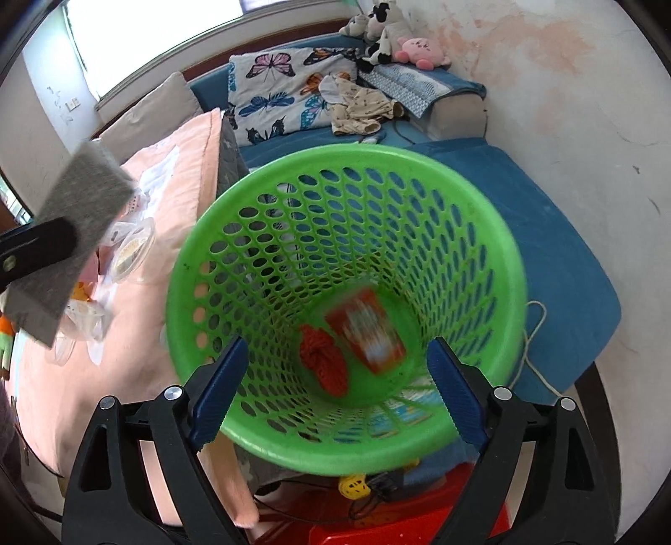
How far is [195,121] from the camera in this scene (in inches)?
16.99

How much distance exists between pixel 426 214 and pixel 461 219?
44mm

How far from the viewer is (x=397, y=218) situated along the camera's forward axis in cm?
27.4

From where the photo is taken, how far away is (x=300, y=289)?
361 millimetres

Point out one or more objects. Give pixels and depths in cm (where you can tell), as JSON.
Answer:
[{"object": "blue sofa", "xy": [545, 235], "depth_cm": 47.2}, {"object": "clear lidded cup", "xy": [133, 248]}, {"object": "green basket", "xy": [200, 235], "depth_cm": 20.6}, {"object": "red stool", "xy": [419, 520]}, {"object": "red paper cup", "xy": [365, 331], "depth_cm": 32.4}]

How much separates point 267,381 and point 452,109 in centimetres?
85.0

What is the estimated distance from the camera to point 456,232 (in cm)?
21.4

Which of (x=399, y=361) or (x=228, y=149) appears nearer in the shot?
(x=399, y=361)

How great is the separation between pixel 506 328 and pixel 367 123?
0.87 metres

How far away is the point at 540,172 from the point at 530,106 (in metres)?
0.20

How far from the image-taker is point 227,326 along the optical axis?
0.726ft

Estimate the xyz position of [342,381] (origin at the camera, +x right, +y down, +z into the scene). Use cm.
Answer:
(0.7, 15.0, 32.8)

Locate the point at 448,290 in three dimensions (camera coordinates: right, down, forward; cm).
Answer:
(11.5, 2.1, 25.3)

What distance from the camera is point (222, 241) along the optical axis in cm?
22.8

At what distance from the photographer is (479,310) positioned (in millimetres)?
181

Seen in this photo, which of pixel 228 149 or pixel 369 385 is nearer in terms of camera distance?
pixel 369 385

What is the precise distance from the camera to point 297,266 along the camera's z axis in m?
0.33

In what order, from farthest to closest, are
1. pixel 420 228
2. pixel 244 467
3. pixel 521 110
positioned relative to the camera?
1. pixel 521 110
2. pixel 420 228
3. pixel 244 467
